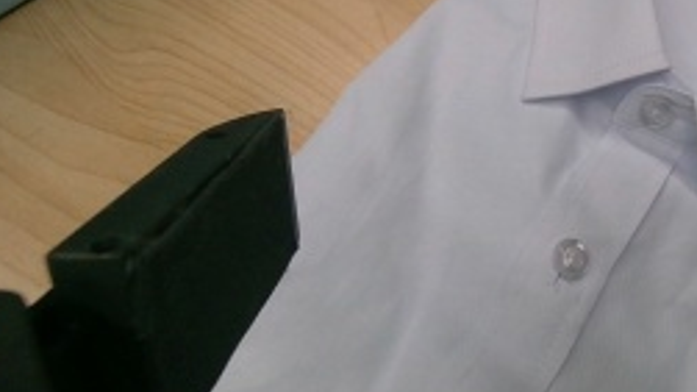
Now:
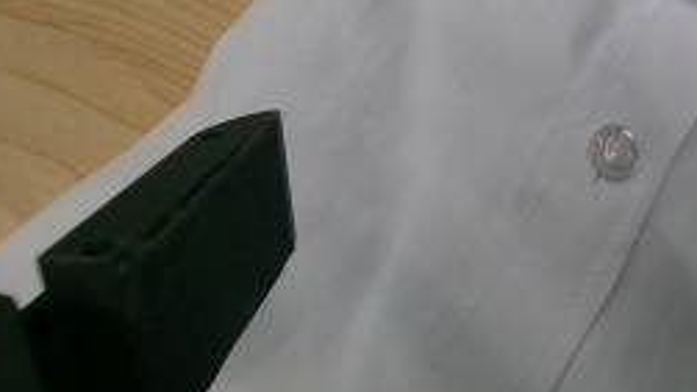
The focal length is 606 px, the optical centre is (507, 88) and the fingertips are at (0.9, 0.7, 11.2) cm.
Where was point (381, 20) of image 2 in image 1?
[404, 153]
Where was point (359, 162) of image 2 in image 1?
[386, 261]
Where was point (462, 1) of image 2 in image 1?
[464, 140]
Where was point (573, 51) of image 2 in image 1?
[544, 181]
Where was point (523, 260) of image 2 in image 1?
[503, 337]
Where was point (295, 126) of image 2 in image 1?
[341, 232]
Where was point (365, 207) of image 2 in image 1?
[389, 295]
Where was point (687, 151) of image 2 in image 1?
[625, 259]
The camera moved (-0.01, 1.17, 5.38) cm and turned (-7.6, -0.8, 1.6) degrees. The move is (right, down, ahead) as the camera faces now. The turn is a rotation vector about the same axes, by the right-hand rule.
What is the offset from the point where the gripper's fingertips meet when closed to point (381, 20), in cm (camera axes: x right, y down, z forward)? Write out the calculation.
Match in image 1: (404, 153)
Lens distortion: small
Without the rotation = (404, 153) rotated by (7.6, 0.8, -1.6) degrees = (414, 75)
Disparity in y = 75 - 20 = 55 px
Pixels from centre = 75 - 88 = -13 px
Depth = (focal length * move down - pixels from centre * move ahead) / disparity = (606 * 1.17 - (-13) * 5.38) / 55 = (709.02 - (-69.94)) / 55 = 778.96 / 55 = 14.2 cm
Right of the camera = (x - centre x) * depth / focal length = (381 - 507) * 14.2 / 606 = -3.0 cm
Down from the camera = (y - centre y) * depth / focal length = (20 - 88) * 14.2 / 606 = -1.6 cm
Offset = (right, down, depth) - fingertips = (-3.0, -1.6, 14.2) - (0.9, 0.7, 11.2) = (-3.9, -2.3, 3.0) cm
Would the fingertips close on that exact spot? no
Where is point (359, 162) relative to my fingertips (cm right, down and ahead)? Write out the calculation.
Match in image 1: (386, 261)
Lens distortion: small
Without the rotation = (386, 261) rotated by (7.6, 0.8, -1.6) degrees = (402, 179)
Disparity in x = 402 - 359 = 43 px
Pixels from centre = 402 - 507 = -105 px
Depth = (focal length * move right - pixels from centre * move ahead) / disparity = (606 * (-0.01) - (-105) * 5.38) / 43 = (-6.06 - (-564.9)) / 43 = 558.84 / 43 = 13.0 cm
Right of the camera = (x - centre x) * depth / focal length = (359 - 507) * 13.0 / 606 = -3.2 cm
Down from the camera = (y - centre y) * depth / focal length = (162 - 88) * 13.0 / 606 = 1.6 cm
Offset = (right, down, depth) - fingertips = (-3.2, 1.6, 13.0) - (0.9, 0.7, 11.2) = (-4.1, 0.9, 1.8) cm
Would the fingertips close on that exact spot? maybe
